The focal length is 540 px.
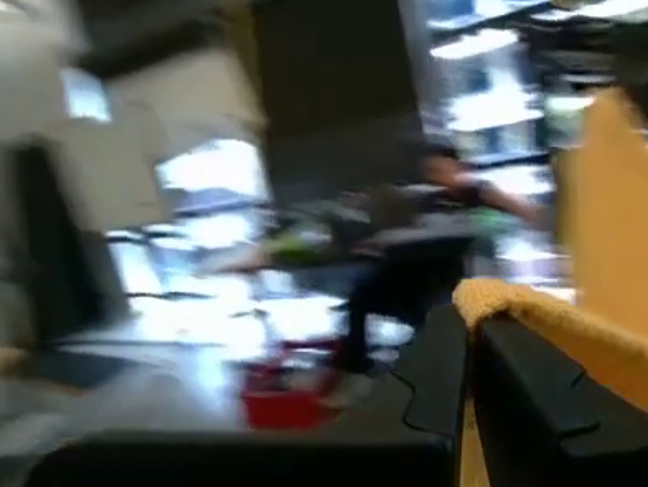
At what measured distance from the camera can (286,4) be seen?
10.140 feet

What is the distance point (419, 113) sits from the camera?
9.613ft

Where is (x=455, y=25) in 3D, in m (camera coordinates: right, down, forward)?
(0.709, -1.170, 2.776)

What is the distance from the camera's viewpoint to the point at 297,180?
10.600 ft

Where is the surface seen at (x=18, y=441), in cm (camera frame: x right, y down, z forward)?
(-158.9, 104.5, 307.8)

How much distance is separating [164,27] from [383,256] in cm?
224.1

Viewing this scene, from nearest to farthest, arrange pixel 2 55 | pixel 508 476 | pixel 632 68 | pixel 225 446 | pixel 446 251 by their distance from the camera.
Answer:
pixel 225 446 → pixel 508 476 → pixel 632 68 → pixel 446 251 → pixel 2 55

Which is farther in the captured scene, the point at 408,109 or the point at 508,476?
the point at 408,109

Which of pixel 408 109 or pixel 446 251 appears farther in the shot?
pixel 408 109

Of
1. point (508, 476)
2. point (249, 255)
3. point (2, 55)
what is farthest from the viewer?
point (2, 55)

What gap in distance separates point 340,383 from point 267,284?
813 millimetres

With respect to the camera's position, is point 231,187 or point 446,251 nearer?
point 446,251

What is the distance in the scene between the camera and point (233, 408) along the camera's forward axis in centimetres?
300.8

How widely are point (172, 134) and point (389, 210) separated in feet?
5.814

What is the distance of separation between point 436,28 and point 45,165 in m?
2.564

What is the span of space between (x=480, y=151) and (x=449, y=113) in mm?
273

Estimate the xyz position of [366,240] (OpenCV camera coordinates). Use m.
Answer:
(0.200, -0.015, 2.403)

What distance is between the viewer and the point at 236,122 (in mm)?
3430

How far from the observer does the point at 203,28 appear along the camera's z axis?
3.392 m

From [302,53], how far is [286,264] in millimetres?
1300

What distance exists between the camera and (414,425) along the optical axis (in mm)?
60

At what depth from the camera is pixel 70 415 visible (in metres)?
3.494

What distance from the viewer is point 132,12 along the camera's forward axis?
355.4 cm
